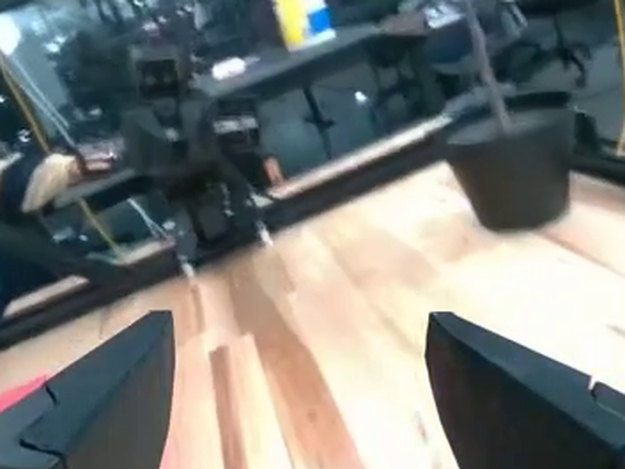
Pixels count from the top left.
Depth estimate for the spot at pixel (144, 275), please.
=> Approximately 737 mm.
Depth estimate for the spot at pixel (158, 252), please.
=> Approximately 760 mm.
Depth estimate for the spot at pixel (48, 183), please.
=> Approximately 1386 mm.
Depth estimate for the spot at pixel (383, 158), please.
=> Approximately 827 mm.
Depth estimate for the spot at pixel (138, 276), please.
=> Approximately 736 mm.
